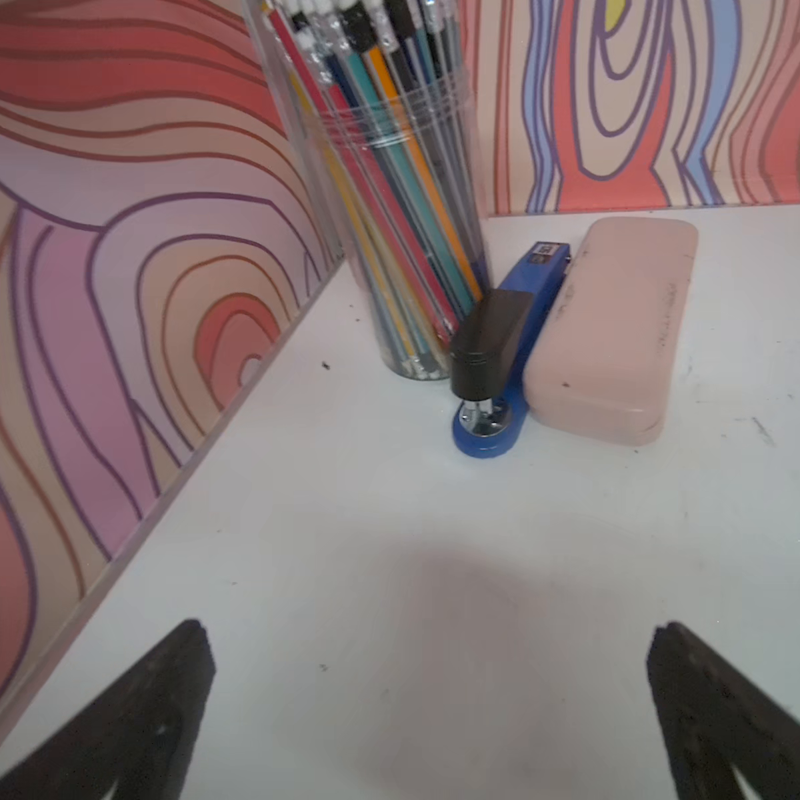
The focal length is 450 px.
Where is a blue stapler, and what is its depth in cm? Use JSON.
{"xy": [491, 345], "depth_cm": 21.0}
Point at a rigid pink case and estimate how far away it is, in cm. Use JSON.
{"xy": [597, 373], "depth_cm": 22.1}
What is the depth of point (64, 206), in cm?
25.6
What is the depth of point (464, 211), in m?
0.225
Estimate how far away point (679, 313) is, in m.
0.239
